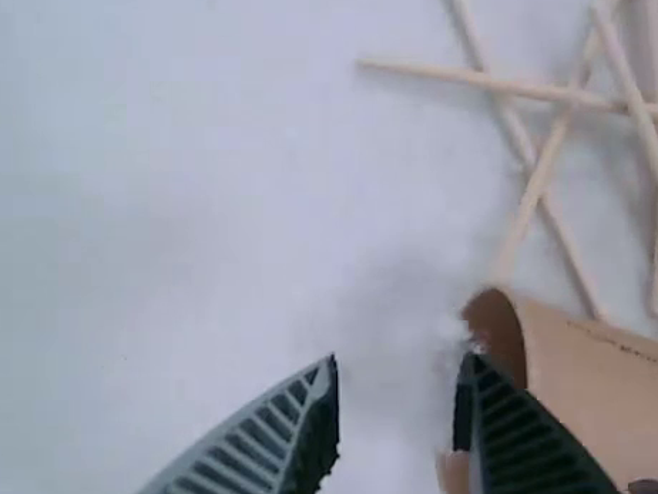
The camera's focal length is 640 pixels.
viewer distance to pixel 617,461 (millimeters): 173
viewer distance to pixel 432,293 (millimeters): 248
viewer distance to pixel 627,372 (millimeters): 184
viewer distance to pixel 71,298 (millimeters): 277
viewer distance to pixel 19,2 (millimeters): 260
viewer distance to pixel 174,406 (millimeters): 276
